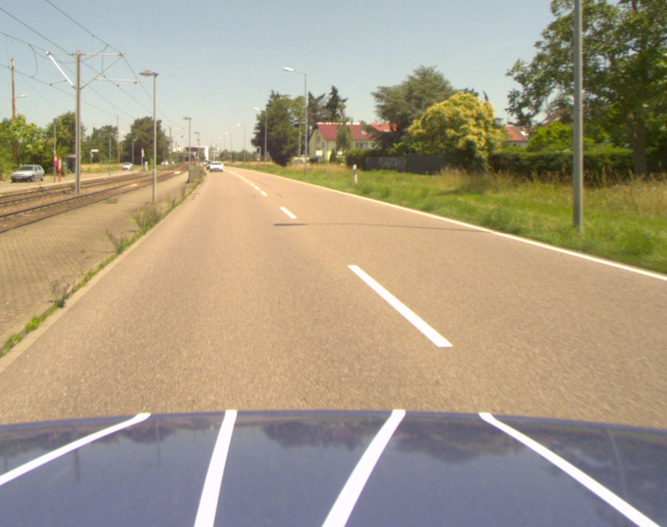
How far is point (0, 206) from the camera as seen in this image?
1644 cm

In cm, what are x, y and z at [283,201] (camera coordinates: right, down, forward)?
(-197, -229, 1852)

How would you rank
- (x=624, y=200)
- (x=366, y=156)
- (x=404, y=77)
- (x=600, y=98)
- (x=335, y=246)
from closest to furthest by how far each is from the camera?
(x=335, y=246) → (x=624, y=200) → (x=600, y=98) → (x=404, y=77) → (x=366, y=156)

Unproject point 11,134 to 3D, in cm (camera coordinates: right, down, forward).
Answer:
(-2610, -992, 3491)

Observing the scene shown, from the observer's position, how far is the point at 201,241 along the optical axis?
9.90 m

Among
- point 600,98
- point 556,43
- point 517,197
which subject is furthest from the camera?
point 556,43

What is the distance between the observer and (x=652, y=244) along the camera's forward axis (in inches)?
389

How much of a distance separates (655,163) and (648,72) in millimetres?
5444

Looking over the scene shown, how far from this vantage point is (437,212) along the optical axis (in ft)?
47.2

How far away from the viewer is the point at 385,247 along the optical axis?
945 cm

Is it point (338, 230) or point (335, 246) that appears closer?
point (335, 246)

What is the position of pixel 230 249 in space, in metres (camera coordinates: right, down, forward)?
(-1.96, -0.24, 9.14)

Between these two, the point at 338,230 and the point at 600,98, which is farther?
the point at 600,98

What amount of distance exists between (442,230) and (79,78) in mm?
20118

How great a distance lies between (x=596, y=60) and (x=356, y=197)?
1079 centimetres

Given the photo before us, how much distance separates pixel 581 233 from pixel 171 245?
295 inches

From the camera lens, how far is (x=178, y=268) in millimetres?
7461

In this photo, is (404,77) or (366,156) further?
(366,156)

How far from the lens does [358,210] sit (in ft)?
50.8

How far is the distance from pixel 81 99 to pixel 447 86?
44.4m

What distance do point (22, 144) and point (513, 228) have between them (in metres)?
47.1

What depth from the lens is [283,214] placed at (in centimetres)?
1434

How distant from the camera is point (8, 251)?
303 inches
